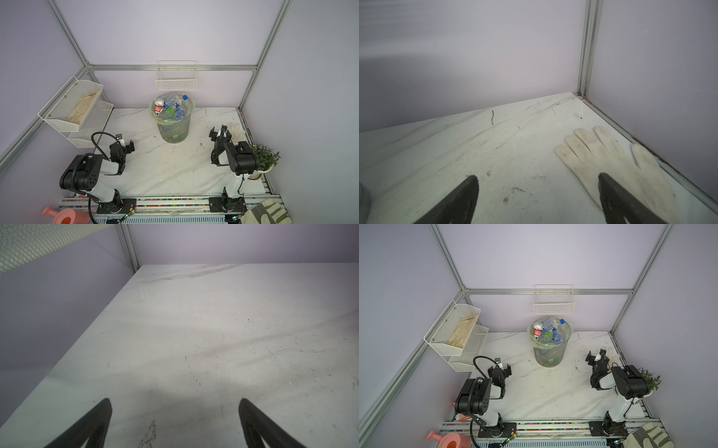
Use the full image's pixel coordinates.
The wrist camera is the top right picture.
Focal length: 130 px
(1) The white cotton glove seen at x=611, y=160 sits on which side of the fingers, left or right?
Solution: right
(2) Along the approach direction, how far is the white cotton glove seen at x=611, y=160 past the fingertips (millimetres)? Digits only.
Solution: 96
